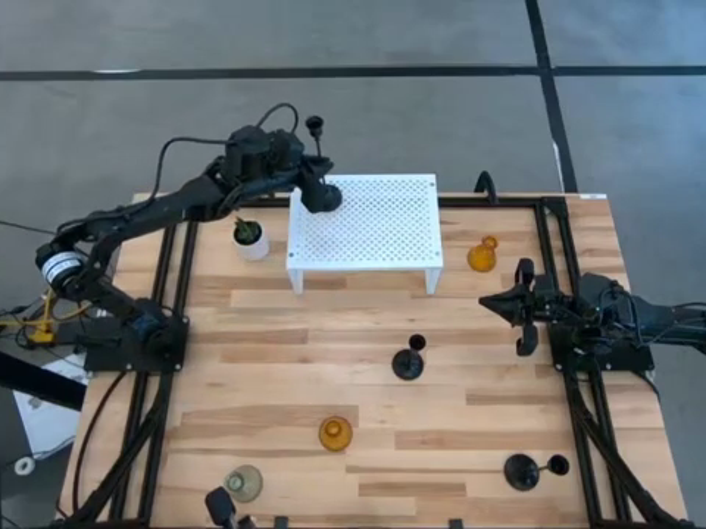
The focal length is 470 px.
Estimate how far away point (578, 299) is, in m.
0.81
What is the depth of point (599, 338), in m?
0.90
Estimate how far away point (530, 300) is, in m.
0.91
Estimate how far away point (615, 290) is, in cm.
78.6
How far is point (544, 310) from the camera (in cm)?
81.9
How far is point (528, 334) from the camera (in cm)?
82.5
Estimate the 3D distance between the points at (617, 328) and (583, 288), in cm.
11.3
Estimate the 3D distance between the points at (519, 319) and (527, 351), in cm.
6.1
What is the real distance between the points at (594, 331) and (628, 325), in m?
0.07
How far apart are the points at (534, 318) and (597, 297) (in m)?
0.12
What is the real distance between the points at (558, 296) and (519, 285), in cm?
7.0
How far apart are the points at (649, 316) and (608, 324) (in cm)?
9.1
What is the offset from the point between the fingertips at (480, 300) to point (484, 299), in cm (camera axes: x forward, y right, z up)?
-0.7, 0.7, 0.3
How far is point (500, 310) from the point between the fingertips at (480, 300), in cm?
4.3
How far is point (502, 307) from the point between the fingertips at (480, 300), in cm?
4.3
